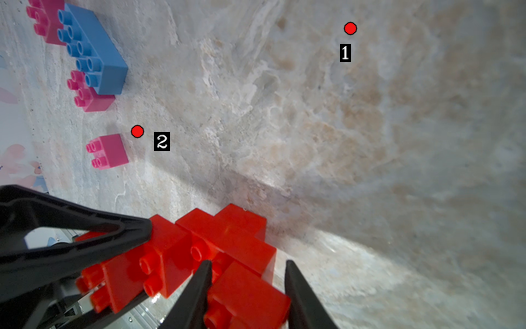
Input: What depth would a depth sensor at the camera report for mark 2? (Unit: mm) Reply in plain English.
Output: 180 millimetres from the camera.
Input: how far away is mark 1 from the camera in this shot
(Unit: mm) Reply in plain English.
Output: Roughly 77 millimetres.
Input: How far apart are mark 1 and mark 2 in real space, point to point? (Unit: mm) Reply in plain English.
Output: It's about 185 millimetres.
